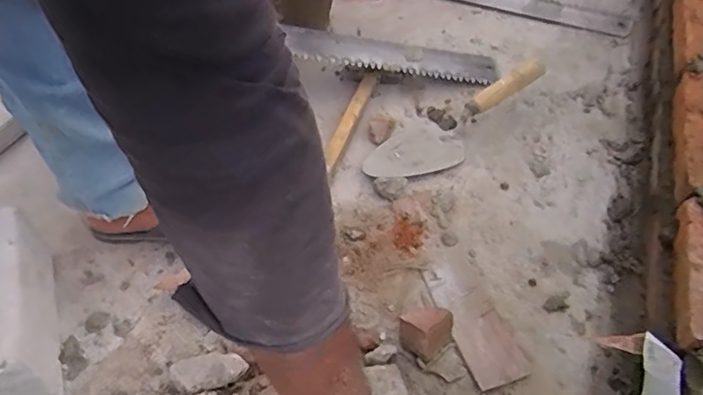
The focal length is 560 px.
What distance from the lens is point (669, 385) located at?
462 millimetres

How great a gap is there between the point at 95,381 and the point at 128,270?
14.0 centimetres

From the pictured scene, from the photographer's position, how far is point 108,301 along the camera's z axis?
65.1cm

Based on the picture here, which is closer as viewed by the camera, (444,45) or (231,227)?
(231,227)

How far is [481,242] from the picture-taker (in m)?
0.69

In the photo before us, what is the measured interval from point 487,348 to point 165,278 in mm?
377

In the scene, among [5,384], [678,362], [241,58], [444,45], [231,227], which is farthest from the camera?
[444,45]

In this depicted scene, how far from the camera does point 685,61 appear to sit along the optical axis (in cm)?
69.5

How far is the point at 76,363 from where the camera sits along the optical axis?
601 millimetres

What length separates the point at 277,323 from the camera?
0.30m

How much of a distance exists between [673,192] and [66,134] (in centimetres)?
62.7

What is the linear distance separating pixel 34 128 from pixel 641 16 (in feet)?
2.99

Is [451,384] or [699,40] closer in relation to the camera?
[451,384]

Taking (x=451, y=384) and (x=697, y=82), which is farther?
(x=697, y=82)

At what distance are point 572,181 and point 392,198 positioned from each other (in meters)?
0.23

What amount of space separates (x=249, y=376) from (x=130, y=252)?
23.5 centimetres

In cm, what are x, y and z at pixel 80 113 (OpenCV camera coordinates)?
(-27.8, -8.7, 56.8)

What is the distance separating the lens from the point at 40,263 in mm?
629

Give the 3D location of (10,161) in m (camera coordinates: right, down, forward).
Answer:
(-0.506, -0.053, 0.816)

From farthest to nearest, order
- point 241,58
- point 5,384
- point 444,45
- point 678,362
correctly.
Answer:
1. point 444,45
2. point 5,384
3. point 678,362
4. point 241,58

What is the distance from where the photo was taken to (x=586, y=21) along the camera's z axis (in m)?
0.95

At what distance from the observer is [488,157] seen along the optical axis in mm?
771

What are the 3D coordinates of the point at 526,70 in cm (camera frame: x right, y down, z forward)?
(24.0, -17.4, 78.1)
